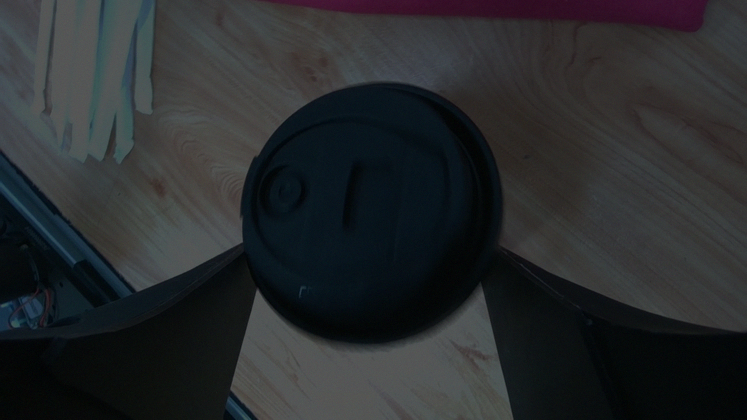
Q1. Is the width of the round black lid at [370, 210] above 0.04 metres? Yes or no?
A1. yes

